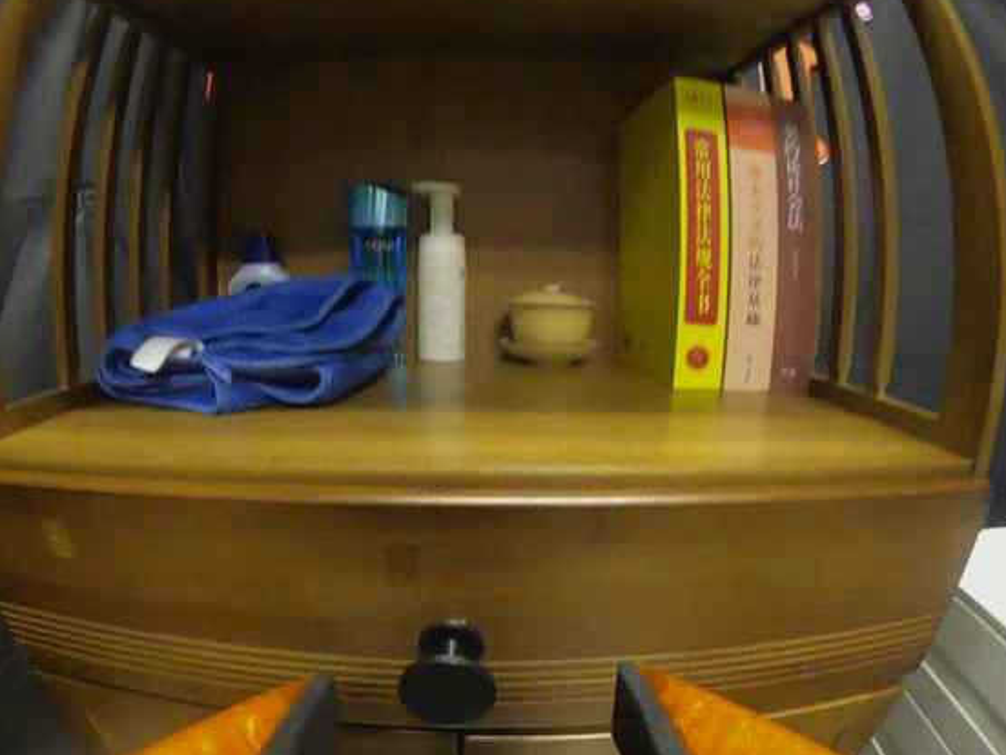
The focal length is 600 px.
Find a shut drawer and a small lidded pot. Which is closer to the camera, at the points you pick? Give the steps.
Shut drawer: pixel (467, 582), depth: about 24.8 cm
Small lidded pot: pixel (551, 320), depth: about 48.5 cm
Depths: 24.8 < 48.5
Closer: shut drawer
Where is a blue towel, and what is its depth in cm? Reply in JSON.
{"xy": [257, 345], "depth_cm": 33.8}
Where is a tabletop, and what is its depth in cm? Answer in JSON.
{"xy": [467, 445], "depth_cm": 27.5}
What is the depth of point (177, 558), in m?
0.246
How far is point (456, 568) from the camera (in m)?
0.246
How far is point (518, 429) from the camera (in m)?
0.302
